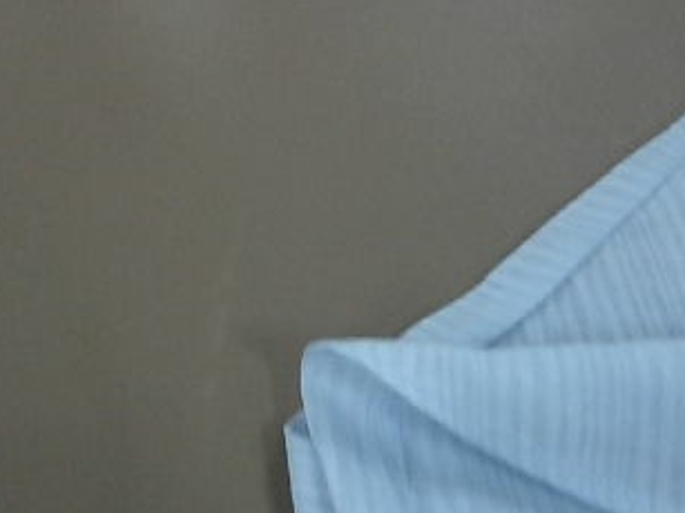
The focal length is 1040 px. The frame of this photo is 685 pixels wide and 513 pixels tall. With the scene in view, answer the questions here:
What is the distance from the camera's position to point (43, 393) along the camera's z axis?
10.71 inches

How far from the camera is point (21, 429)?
0.879ft

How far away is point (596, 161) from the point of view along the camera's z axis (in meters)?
0.309

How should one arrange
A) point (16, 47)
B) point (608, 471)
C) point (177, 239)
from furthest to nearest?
point (16, 47) → point (177, 239) → point (608, 471)

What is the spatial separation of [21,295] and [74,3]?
0.326 ft

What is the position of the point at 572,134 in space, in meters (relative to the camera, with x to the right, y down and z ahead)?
(0.068, -0.036, 0.312)

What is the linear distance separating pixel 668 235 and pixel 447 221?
0.205 ft

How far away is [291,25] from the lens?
324mm

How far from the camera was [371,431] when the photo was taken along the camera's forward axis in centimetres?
25.8

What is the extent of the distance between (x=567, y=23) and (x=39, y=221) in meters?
0.173

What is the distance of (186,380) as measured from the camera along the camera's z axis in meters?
0.275

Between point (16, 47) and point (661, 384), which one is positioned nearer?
point (661, 384)

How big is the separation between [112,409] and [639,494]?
13.5cm

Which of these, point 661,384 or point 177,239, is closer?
point 661,384

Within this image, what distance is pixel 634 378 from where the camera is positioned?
0.856 ft

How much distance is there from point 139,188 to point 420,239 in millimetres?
82

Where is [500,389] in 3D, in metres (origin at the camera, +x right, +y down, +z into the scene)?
(0.039, 0.033, 0.257)

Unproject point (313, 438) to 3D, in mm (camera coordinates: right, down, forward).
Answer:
(-7, 45, 259)

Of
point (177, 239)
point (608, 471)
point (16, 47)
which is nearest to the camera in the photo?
point (608, 471)

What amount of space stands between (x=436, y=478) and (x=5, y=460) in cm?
11.0

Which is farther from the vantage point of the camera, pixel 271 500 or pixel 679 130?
pixel 679 130

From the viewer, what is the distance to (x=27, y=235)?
0.291m

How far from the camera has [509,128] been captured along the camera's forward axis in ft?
1.023
